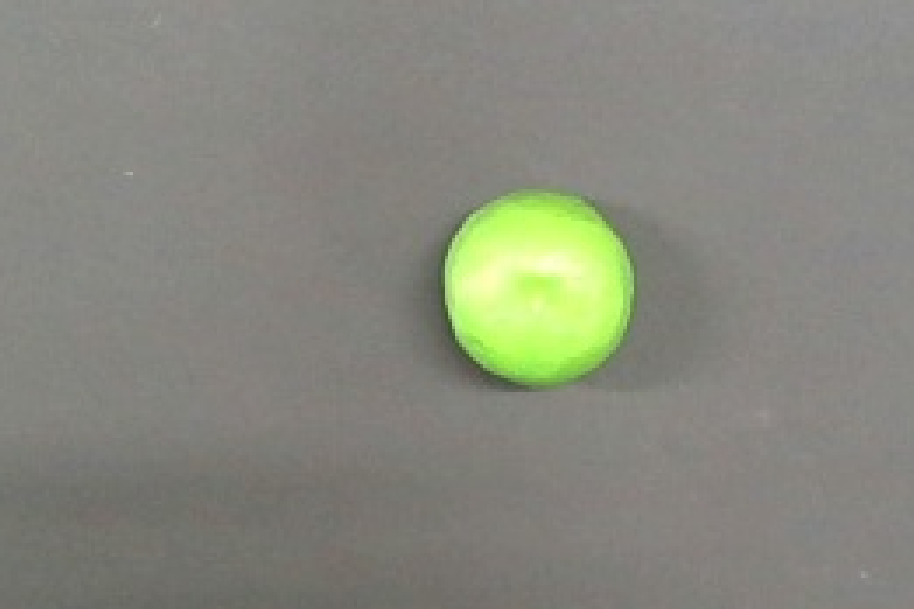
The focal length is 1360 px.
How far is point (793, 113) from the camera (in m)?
0.569
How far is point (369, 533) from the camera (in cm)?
61.0
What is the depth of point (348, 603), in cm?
61.7
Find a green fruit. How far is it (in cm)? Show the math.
Location: (537, 260)
Edge pixels: (539, 190), (539, 386)
Size in the image = 386 − 190 = 196 px
Actual size ≈ 7.7 cm
Depth = focal length × actual size ÷ size in the image = 1360 × 7.7 ÷ 196 = 53.4 cm
